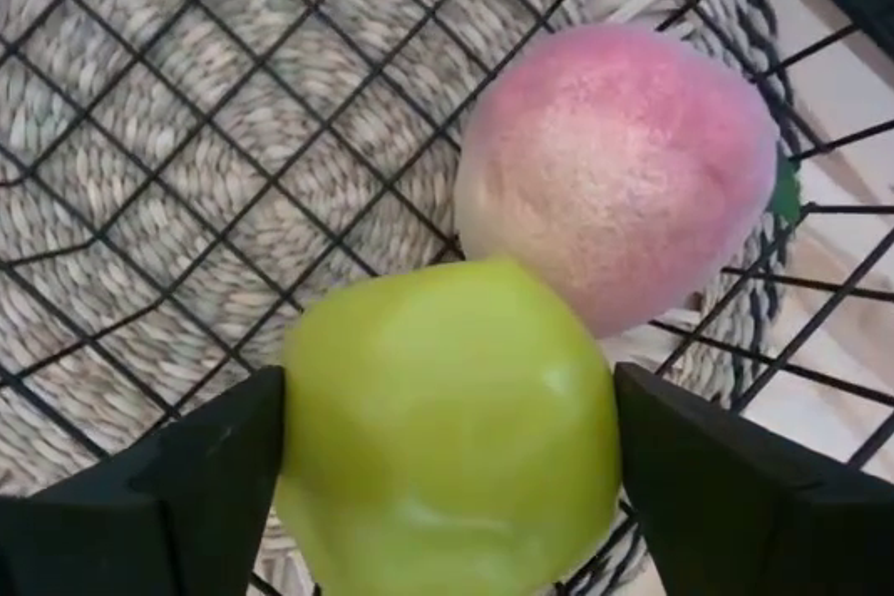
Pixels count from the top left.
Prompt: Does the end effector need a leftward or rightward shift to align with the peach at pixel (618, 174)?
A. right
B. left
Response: A

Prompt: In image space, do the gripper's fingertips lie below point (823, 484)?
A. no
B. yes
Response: A

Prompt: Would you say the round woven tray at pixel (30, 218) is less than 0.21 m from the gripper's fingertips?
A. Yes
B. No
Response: A

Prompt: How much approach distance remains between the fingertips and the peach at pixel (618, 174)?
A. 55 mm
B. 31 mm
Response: B

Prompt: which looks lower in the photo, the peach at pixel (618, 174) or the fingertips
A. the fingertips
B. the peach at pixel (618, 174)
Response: A

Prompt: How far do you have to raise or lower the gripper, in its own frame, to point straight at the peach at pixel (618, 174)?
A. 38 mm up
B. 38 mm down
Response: A

